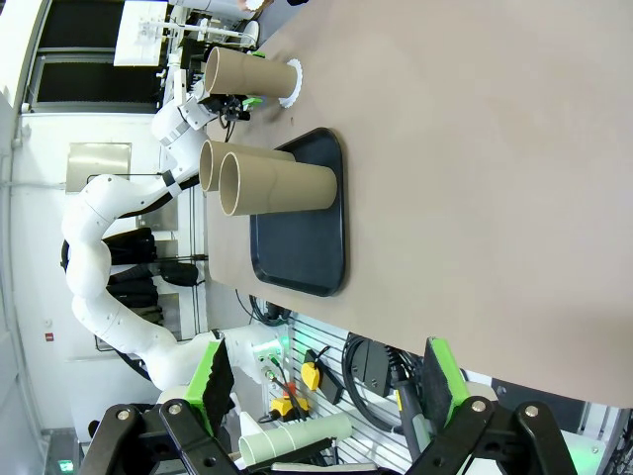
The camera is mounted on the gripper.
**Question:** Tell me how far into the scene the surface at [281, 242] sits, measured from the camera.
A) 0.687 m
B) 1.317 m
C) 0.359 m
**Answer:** A

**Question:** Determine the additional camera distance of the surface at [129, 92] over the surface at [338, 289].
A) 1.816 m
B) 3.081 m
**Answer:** B

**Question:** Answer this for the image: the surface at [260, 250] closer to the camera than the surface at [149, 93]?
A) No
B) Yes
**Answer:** B

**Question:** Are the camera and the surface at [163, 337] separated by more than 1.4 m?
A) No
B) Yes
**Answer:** A

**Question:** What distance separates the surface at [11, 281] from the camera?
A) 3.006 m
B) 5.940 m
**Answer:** A

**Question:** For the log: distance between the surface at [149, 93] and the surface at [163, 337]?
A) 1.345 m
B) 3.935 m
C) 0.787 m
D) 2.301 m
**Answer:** B

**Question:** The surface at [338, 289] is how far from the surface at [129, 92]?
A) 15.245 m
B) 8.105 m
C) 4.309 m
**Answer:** C

